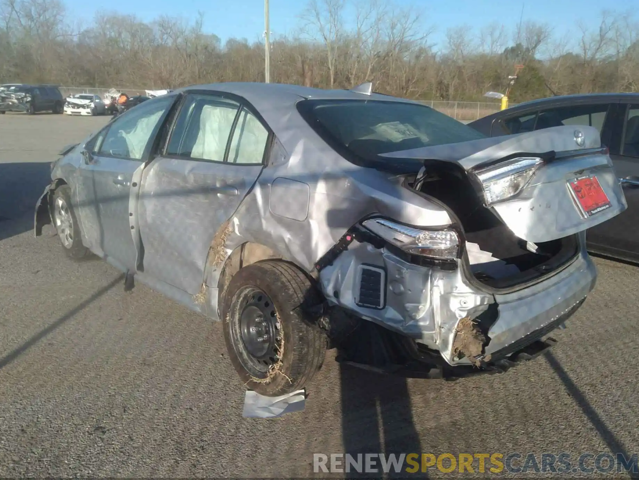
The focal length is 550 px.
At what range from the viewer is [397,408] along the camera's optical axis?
3.14 metres

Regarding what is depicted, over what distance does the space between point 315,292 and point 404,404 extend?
0.92 m

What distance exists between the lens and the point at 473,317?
2.50m

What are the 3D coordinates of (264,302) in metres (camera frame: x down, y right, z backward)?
(0.35, -0.31, -3.07)

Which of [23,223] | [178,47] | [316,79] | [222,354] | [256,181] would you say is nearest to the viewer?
[256,181]

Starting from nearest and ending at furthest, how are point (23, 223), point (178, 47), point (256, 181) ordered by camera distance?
point (256, 181) → point (23, 223) → point (178, 47)

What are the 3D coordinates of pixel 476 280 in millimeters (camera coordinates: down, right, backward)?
(187, 733, -2541)

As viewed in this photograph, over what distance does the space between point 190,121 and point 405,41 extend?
50904 millimetres

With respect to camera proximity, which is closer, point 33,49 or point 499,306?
point 499,306

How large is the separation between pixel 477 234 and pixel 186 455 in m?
2.11

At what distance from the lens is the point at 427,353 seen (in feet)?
8.46

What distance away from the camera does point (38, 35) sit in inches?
2536

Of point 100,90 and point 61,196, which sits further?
point 100,90

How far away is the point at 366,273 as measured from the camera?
255cm

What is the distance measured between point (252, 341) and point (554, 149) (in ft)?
6.39

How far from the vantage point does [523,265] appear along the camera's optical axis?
341 centimetres

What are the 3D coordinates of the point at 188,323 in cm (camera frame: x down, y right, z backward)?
(64, -101, -421)

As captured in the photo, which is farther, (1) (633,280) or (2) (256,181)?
(1) (633,280)

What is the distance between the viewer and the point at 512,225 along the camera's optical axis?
2468 mm

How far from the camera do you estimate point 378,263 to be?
251 cm

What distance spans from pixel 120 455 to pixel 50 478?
314 mm

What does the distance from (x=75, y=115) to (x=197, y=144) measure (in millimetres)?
35098

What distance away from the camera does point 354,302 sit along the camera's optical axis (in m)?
2.59
